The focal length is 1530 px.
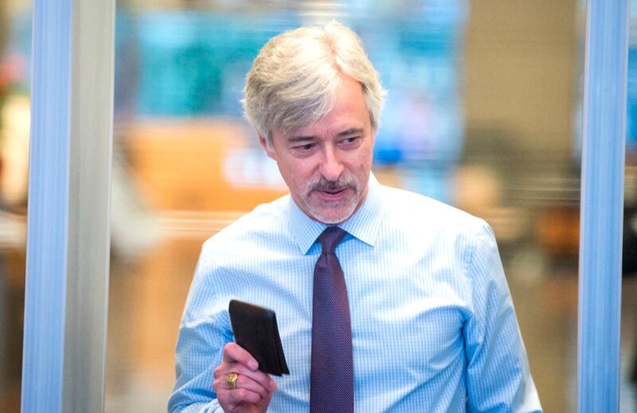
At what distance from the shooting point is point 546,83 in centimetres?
462

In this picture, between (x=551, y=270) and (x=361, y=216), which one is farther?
(x=551, y=270)

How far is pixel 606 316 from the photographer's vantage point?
4.45 metres

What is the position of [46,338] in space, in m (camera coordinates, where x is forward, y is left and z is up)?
(4.66, 0.83, -0.40)

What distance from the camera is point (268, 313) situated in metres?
2.91

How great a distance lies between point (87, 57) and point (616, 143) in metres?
1.62

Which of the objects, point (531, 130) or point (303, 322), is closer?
point (303, 322)

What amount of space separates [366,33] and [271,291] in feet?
3.95

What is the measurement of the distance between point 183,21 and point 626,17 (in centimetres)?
136

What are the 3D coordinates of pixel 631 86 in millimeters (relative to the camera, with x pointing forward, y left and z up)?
(4492, -922, 354)

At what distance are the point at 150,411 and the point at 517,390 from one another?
1669mm

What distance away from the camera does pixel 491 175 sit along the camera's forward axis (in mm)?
4633

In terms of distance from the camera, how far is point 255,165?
479 centimetres

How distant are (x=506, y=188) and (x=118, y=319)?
4.22 feet

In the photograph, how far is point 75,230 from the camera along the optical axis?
4.73 m

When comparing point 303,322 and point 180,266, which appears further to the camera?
point 180,266

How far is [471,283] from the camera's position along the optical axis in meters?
3.65

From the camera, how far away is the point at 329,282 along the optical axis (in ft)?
11.9

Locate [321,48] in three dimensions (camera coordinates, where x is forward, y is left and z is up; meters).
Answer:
(3.63, -0.01, 0.38)

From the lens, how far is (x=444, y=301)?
3.60m

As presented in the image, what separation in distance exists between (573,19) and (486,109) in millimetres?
374
